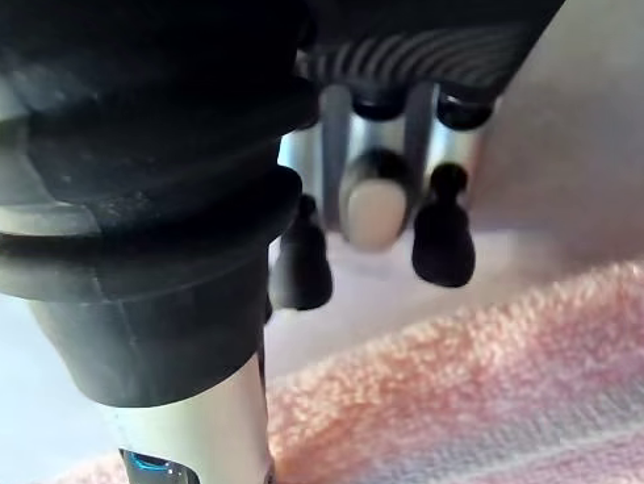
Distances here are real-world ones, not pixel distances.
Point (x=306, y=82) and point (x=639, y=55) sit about 12.2 cm from each other.
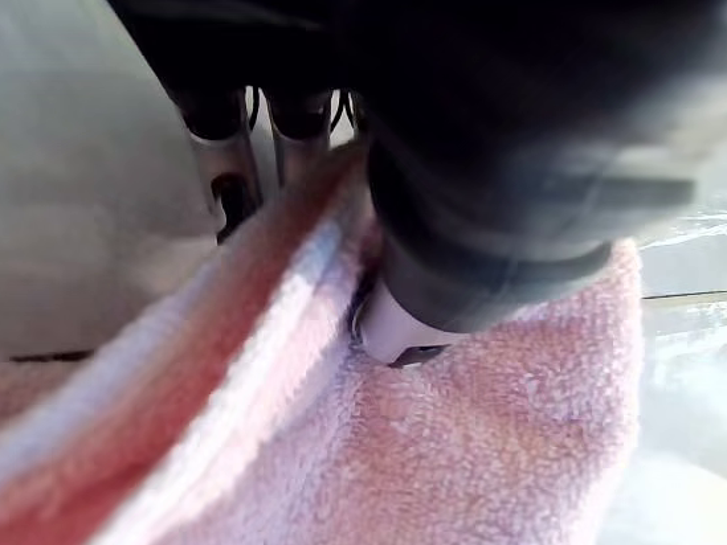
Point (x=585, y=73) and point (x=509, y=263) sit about 3.6 cm from each other.
